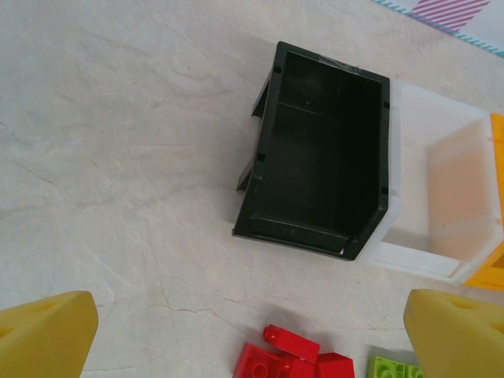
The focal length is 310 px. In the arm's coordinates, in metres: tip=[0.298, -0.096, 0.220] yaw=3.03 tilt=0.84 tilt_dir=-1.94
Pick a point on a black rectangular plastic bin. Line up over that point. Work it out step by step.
Black rectangular plastic bin: at (313, 179)
Where the gripper would land: (189, 303)
Gap right in the picture: about 0.128 m
Gap up in the picture: about 0.128 m
Picture right, in the arm's axes = (cos(yaw), sin(yaw)) = (cos(3.03), sin(3.03)) = (-0.994, 0.111)
Picture up, in the arm's axes = (-sin(yaw), cos(yaw)) = (-0.111, -0.994)
Move = gap right * picture right + gap up * picture up = 0.128 * (-0.994, 0.111) + 0.128 * (-0.111, -0.994) = (-0.141, -0.113) m
Target = tip + move = (0.298, -0.096) + (-0.141, -0.113) = (0.157, -0.209) m
Distance to move = sqrt((-0.141)^2 + (-0.113)^2) = 0.181 m
Lined up before the move (within 0.02 m)? 0.181 >= 0.02, so no
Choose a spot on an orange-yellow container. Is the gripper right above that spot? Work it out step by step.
Orange-yellow container: at (489, 277)
Where the gripper would land: (189, 303)
Gap right in the picture: about 0.294 m
Gap up in the picture: about 0.021 m
Picture right, in the arm's axes = (cos(yaw), sin(yaw)) = (cos(3.03), sin(3.03)) = (-0.994, 0.111)
Picture up, in the arm's axes = (-sin(yaw), cos(yaw)) = (-0.111, -0.994)
Move = gap right * picture right + gap up * picture up = 0.294 * (-0.994, 0.111) + 0.021 * (-0.111, -0.994) = (-0.295, 0.012) m
Target = tip + move = (0.298, -0.096) + (-0.295, 0.012) = (0.003, -0.084) m
Distance to move = sqrt((-0.295)^2 + 0.012^2) = 0.295 m
Lined up (within 0.02 m)? 0.295 >= 0.02, so no
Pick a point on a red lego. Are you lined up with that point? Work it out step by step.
Red lego: at (282, 339)
Where the gripper would land: (189, 303)
Gap right in the picture: about 0.076 m
Gap up in the picture: about -0.029 m
Picture right, in the arm's axes = (cos(yaw), sin(yaw)) = (cos(3.03), sin(3.03)) = (-0.994, 0.111)
Picture up, in the arm's axes = (-sin(yaw), cos(yaw)) = (-0.111, -0.994)
Move = gap right * picture right + gap up * picture up = 0.076 * (-0.994, 0.111) + (-0.029) * (-0.111, -0.994) = (-0.072, 0.037) m
Target = tip + move = (0.298, -0.096) + (-0.072, 0.037) = (0.226, -0.059) m
Distance to move = sqrt((-0.072)^2 + 0.037^2) = 0.081 m
Lined up (within 0.02 m)? 0.081 >= 0.02, so no
